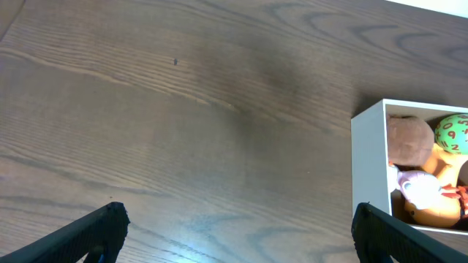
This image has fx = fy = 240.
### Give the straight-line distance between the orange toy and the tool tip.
42.8 cm

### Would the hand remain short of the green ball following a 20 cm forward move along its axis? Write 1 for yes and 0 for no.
1

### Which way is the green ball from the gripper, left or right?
right

